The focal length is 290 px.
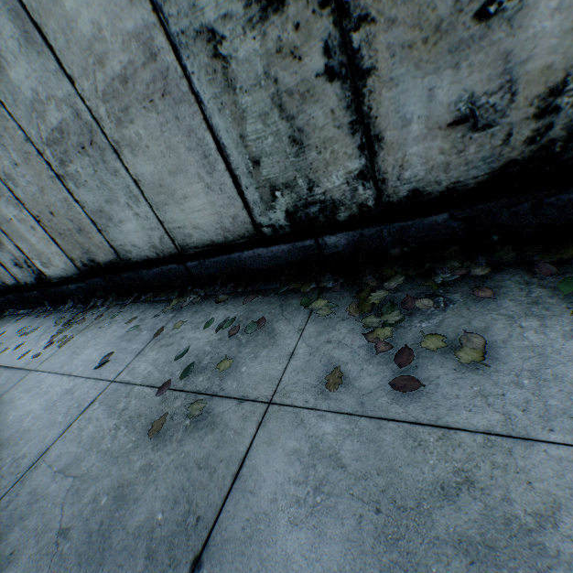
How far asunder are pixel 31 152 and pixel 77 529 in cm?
402

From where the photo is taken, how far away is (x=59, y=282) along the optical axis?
5390 millimetres

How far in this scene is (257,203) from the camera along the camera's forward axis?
2812 mm

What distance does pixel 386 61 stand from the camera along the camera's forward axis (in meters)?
1.85

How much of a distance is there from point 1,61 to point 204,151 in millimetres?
2311

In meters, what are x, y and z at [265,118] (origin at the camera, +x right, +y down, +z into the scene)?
(-0.16, -1.32, 2.32)

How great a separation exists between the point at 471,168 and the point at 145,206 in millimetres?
3215

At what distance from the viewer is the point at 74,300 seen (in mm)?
5422

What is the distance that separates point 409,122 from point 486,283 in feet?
4.03

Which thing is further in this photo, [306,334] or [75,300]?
[75,300]

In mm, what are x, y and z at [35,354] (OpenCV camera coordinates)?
(-3633, 991, 4212)

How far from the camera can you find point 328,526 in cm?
124

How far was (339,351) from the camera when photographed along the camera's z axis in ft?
6.73

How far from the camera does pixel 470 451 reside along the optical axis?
1.28 metres

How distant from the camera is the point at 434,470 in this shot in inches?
49.9

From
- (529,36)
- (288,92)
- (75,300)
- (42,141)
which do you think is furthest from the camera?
(75,300)

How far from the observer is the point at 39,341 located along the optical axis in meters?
4.59

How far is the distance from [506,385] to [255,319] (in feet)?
6.32

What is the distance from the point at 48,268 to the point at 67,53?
3908 mm

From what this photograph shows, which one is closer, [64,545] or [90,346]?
[64,545]

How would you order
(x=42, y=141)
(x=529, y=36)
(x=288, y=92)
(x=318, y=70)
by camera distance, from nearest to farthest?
(x=529, y=36) → (x=318, y=70) → (x=288, y=92) → (x=42, y=141)

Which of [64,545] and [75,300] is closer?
[64,545]

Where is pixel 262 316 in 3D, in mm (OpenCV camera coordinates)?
(-232, 288, 2791)
